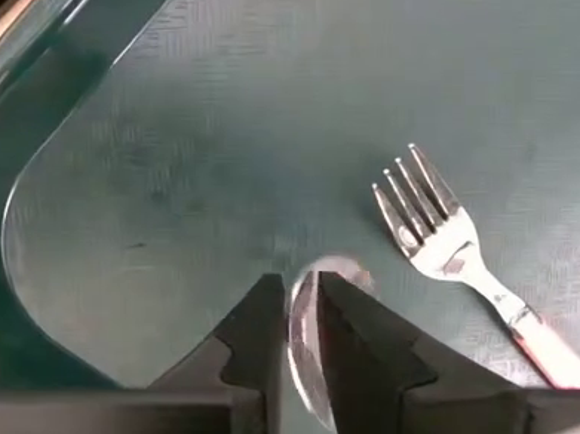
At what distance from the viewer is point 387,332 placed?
2.98 inches

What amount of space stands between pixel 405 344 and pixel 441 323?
13.1cm

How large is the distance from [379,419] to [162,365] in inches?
4.60

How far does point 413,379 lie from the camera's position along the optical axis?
0.062 metres

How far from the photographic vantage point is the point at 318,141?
0.165m

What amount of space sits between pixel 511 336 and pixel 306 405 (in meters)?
0.090

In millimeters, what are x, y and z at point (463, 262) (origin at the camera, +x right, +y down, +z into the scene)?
(66, 18, 189)

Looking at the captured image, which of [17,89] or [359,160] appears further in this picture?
[359,160]

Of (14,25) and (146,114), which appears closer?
(14,25)

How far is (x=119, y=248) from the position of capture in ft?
0.506

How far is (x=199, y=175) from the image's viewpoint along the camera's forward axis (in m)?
0.156

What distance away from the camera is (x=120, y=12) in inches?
5.39

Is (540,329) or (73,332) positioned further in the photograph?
(540,329)

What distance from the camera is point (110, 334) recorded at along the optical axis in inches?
6.28

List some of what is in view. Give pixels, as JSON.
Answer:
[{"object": "spoon", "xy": [309, 328]}]

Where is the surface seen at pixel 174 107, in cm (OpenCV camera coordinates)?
(-3.7, -3.5, 15.0)

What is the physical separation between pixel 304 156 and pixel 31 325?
0.349 feet

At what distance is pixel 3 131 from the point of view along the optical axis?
0.129 m
